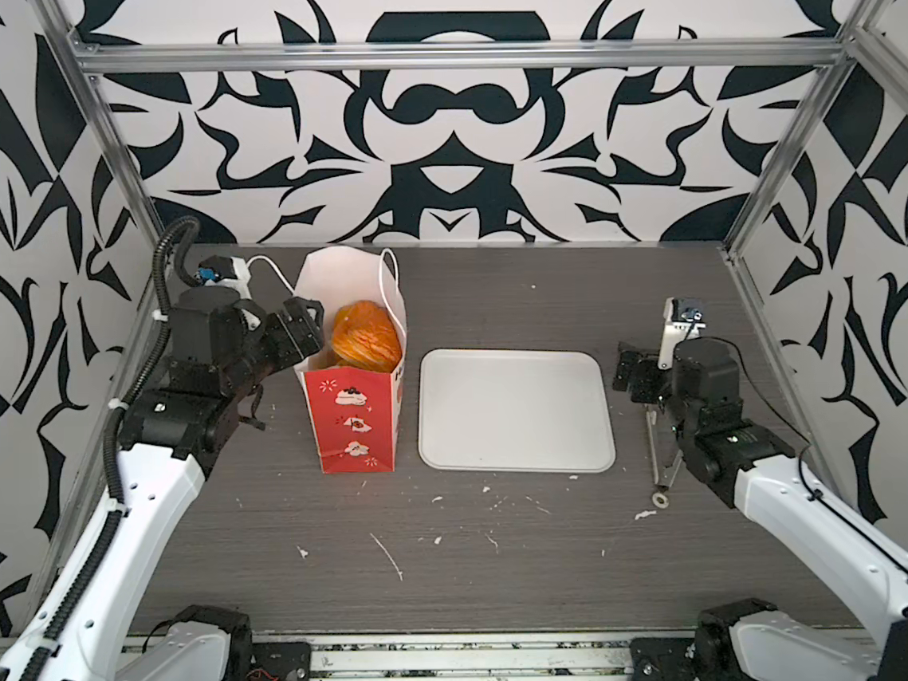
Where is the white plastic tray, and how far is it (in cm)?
(480, 410), 98.5 cm
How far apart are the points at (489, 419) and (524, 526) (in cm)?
17.3
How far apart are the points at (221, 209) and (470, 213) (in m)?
0.499
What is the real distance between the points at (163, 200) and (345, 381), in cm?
69.0
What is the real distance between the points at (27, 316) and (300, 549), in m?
0.514
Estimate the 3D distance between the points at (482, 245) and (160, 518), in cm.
91.9
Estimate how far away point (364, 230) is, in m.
1.247
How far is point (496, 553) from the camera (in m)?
0.851
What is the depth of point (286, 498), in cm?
89.9
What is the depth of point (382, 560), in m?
0.847
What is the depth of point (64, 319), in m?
0.959
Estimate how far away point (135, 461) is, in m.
0.498
